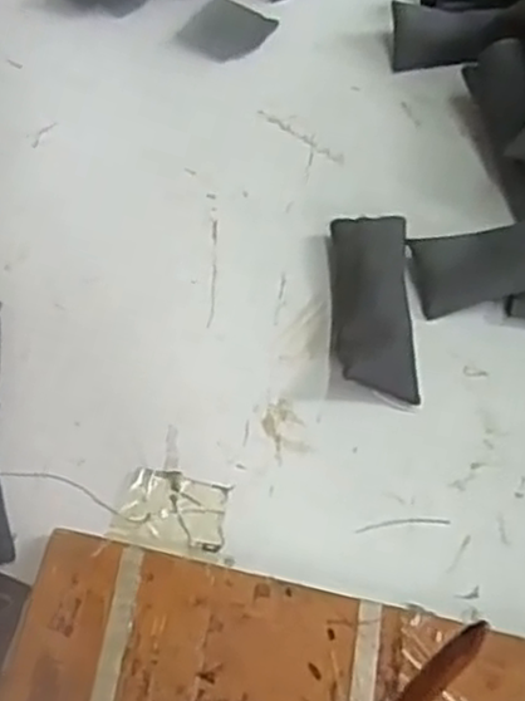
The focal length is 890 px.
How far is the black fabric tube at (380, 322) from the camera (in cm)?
45.5
